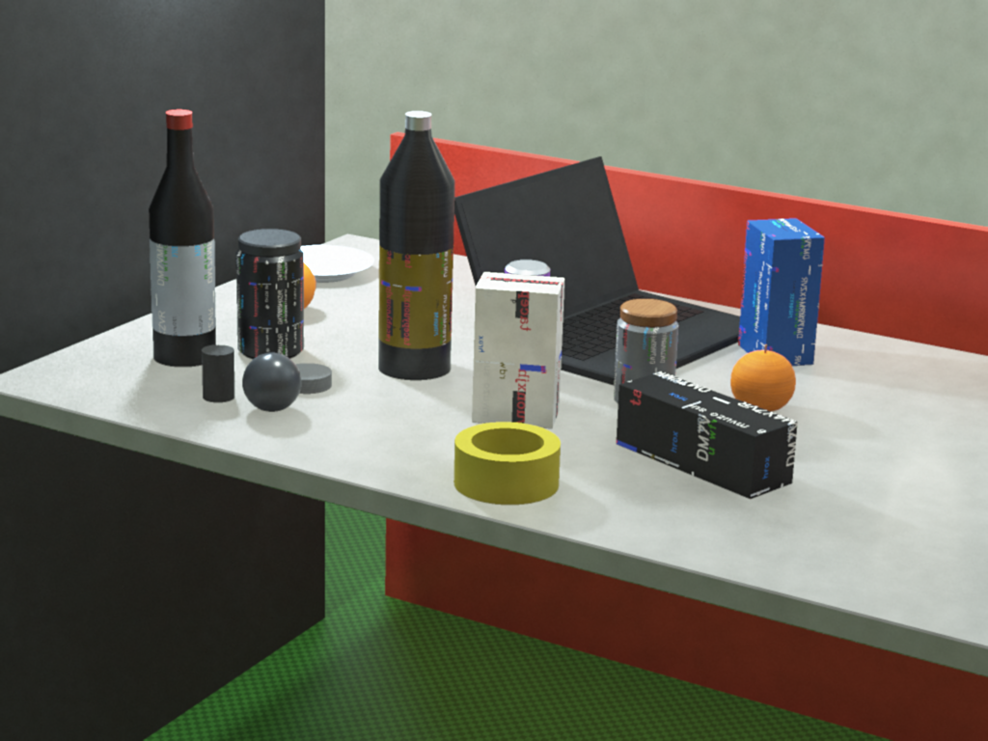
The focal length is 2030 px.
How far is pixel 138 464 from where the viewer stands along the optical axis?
8.951 feet

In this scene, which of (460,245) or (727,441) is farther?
(460,245)

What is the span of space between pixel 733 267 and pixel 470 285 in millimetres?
375

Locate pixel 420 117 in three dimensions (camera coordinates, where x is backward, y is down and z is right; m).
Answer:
(-2.324, -0.290, -0.085)

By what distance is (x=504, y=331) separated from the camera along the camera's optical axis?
223.5cm

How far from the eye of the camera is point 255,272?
2.409 metres

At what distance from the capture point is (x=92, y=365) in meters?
2.420

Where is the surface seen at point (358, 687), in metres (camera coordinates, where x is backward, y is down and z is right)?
(-3.024, 0.473, -0.202)

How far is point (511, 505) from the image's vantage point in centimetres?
206.2

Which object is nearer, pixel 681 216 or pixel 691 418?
pixel 691 418

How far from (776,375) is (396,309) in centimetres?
44.9

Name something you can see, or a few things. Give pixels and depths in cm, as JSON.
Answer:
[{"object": "jar", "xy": [270, 293], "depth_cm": 241.6}, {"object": "plate", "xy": [335, 261], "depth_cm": 283.1}]

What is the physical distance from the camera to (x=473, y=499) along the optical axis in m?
2.072

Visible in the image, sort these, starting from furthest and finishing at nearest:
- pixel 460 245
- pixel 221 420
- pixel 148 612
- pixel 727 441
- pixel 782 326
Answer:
pixel 460 245 → pixel 148 612 → pixel 782 326 → pixel 221 420 → pixel 727 441

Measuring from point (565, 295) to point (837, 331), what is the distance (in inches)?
13.98

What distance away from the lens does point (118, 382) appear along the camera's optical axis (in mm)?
2367

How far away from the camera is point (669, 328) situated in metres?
2.292

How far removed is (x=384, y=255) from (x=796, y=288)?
502 millimetres
